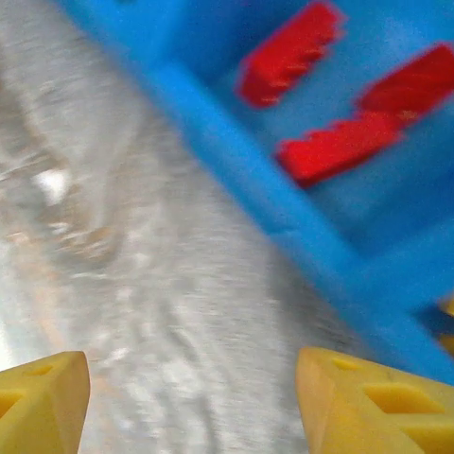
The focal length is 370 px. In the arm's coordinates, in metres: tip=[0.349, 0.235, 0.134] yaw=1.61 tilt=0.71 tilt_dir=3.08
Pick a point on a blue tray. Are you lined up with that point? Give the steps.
Blue tray: at (417, 191)
Going straight down, the gripper lands at: (175, 346)
Offset right in the picture ~ 0.151 m
Offset up in the picture ~ 0.088 m
Picture right, in the arm's axes = (cos(yaw), sin(yaw)) = (cos(1.61), sin(1.61)) = (-0.039, 0.999)
Picture up, in the arm's axes = (-sin(yaw), cos(yaw)) = (-0.999, -0.039)
Move = offset right * picture right + offset up * picture up = 0.151 * (-0.039, 0.999) + 0.088 * (-0.999, -0.039) = (-0.094, 0.147) m
New position = tip + move = (0.349, 0.235) + (-0.094, 0.147) = (0.255, 0.382) m
Length of the move = sqrt((-0.094)**2 + 0.147**2) = 0.174 m
Lined up (within 0.02 m)? 0.174 >= 0.02, so no
